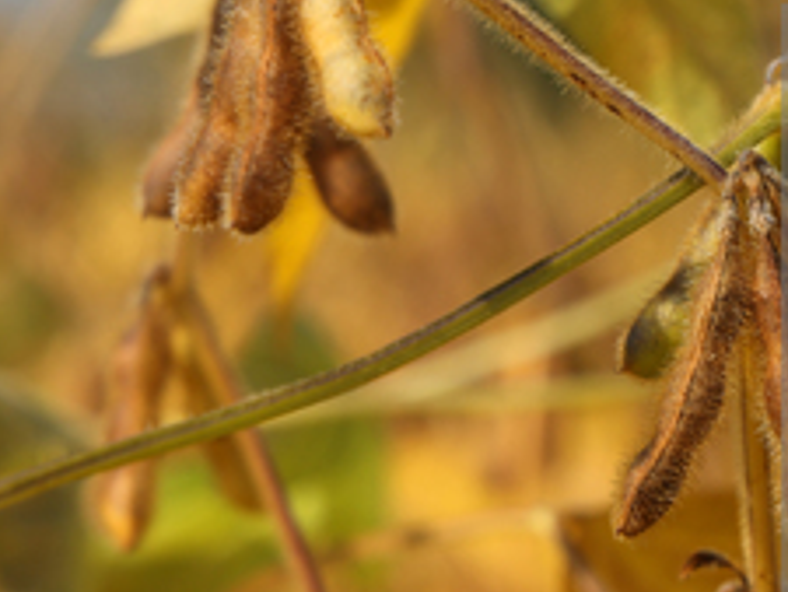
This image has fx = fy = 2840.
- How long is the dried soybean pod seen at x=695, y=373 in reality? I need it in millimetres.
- About 43 mm.
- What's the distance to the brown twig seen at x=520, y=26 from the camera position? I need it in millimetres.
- About 324 mm.
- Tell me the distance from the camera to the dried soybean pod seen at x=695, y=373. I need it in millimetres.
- About 320 mm.
